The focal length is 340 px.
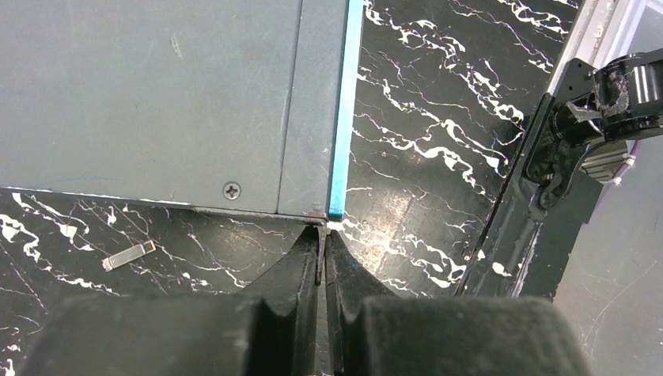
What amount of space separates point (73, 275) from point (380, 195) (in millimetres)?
371

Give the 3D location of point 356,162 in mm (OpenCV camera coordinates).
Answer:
(32, -32, 441)

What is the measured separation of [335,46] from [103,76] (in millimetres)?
72

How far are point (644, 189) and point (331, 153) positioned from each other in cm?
59.9

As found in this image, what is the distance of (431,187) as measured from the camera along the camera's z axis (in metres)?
0.450

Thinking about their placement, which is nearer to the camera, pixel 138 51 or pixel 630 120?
pixel 138 51

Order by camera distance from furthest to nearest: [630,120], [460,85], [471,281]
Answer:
[460,85] > [471,281] > [630,120]

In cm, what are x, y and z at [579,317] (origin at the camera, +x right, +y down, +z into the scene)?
(33.1, 17.2, 45.4)

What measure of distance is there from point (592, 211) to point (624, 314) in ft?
0.471

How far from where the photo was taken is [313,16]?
109mm

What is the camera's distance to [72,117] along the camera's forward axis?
10.2cm

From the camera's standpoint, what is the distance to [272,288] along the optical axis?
80 mm

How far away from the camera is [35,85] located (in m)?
0.103

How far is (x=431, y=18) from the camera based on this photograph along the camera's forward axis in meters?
0.485

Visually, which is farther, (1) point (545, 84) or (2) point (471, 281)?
(1) point (545, 84)

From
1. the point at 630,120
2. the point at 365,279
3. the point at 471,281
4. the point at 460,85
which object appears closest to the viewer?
the point at 365,279

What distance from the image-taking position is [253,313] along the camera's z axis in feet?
0.120

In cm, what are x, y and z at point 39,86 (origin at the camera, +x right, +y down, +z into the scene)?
(-9.0, -3.1, 10.3)

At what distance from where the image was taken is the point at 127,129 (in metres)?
0.101

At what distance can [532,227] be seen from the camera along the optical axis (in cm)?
46.2

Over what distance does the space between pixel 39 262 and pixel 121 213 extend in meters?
0.101

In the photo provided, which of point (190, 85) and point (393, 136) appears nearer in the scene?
point (190, 85)

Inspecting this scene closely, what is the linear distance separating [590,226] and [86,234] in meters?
0.648
